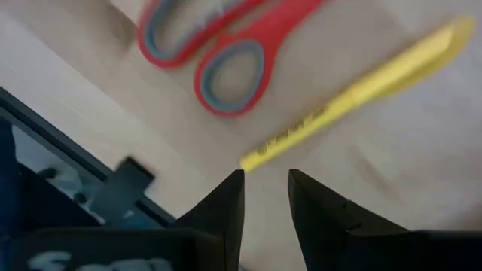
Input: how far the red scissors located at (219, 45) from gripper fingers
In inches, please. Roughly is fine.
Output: Roughly 3 inches.
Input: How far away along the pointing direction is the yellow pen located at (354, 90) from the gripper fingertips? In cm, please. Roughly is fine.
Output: Roughly 4 centimeters.
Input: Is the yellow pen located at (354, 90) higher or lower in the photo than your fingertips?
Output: Higher.
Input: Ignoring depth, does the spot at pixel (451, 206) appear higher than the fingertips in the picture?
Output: No.
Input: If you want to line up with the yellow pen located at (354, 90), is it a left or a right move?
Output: Right.
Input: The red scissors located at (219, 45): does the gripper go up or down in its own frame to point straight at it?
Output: Up.
